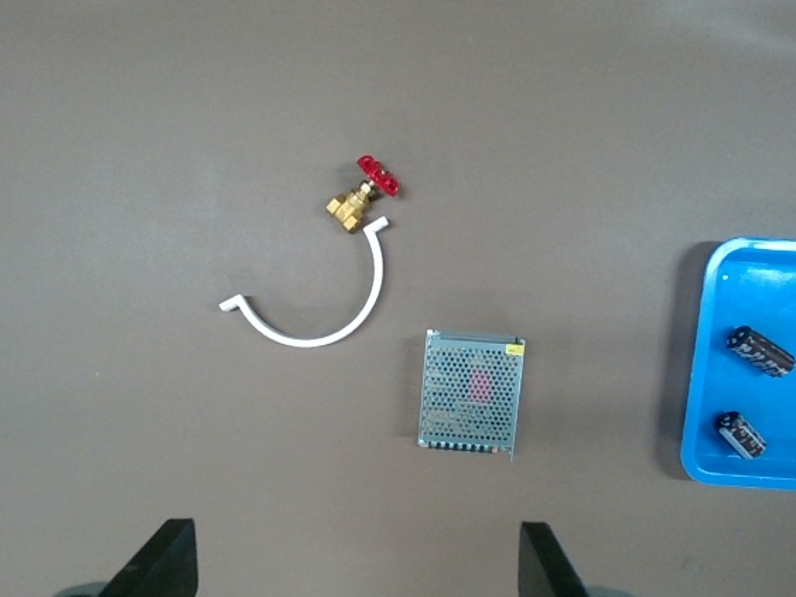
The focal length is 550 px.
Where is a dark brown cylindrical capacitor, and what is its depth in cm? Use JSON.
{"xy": [762, 352], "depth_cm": 56.8}
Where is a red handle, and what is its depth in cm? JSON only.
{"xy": [373, 169], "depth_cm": 54.2}
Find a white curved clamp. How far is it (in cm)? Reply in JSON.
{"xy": [235, 303], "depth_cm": 57.5}
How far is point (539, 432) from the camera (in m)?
0.61
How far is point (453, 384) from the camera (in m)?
0.57
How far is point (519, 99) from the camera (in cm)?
56.9
